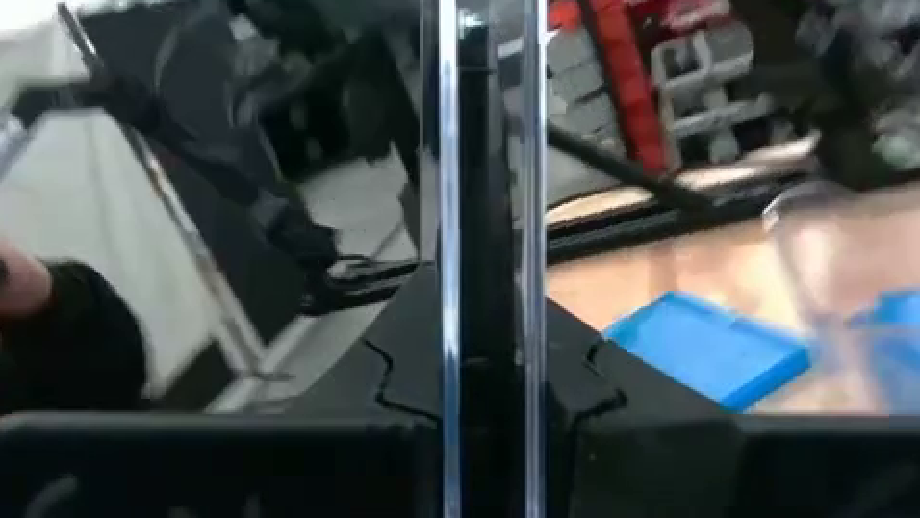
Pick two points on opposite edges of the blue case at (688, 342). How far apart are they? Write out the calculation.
True size ~ 12.9 cm
Opposite edges: (624, 317), (787, 382)
Size in the image = sqrt((787 - 624)**2 + (382 - 317)**2) = 175 px
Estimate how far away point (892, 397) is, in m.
0.346
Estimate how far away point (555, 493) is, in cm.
6.5
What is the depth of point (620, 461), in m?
0.050
